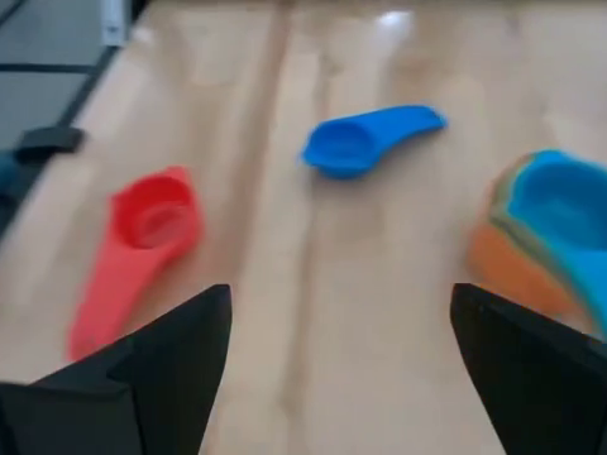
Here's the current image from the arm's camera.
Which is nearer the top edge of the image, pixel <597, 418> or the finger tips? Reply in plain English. The finger tips are nearer the top of the image than pixel <597, 418>.
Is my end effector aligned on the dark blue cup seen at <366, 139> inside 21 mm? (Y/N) N
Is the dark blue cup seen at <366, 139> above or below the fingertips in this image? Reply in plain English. The dark blue cup seen at <366, 139> appears above the fingertips in the image.
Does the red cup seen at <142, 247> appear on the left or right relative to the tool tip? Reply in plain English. I'd say left.
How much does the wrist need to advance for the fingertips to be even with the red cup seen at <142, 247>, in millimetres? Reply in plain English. I'd say 153 mm.
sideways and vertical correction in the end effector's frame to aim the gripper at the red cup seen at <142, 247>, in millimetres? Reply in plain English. Go 115 mm to the left and 49 mm down.
